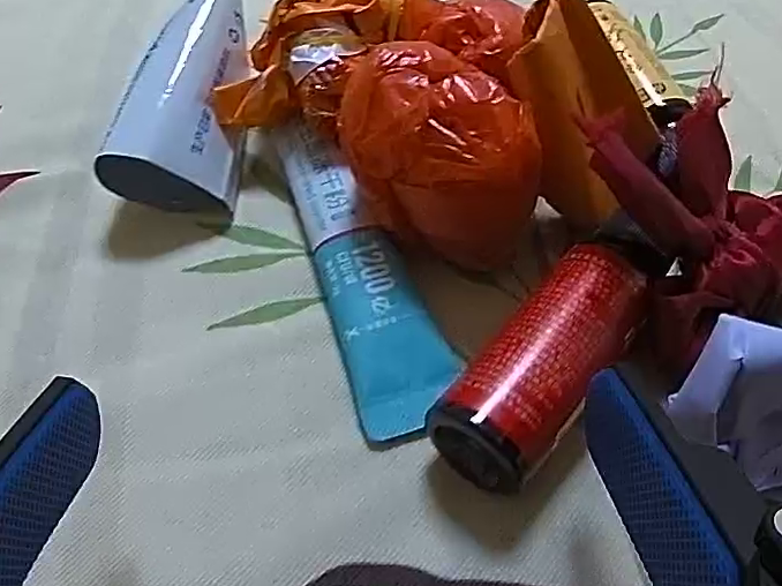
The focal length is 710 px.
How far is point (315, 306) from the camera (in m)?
0.16
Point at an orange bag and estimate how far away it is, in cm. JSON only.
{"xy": [442, 150], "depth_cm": 14.1}
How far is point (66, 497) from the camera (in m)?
0.10
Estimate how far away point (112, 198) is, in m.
0.20
